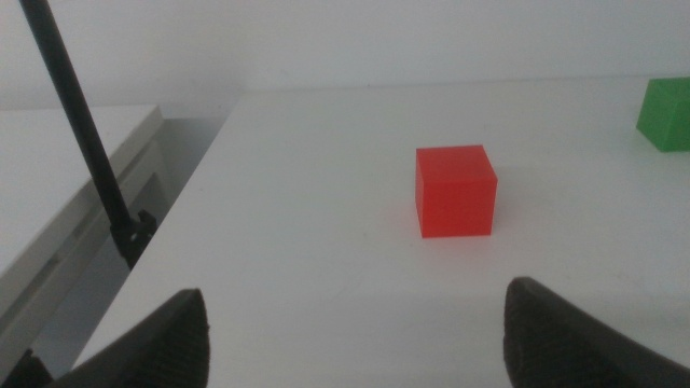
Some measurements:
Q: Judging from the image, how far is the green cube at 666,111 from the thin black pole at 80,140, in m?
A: 0.523 meters
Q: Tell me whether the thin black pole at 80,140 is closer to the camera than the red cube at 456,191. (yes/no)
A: No
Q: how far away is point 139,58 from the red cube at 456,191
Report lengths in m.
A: 0.481 meters
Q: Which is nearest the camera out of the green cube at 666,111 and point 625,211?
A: Point 625,211
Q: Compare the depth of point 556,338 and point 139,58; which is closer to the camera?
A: Point 556,338
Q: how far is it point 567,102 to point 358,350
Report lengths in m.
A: 0.412 meters
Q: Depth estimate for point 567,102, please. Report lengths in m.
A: 0.556 meters
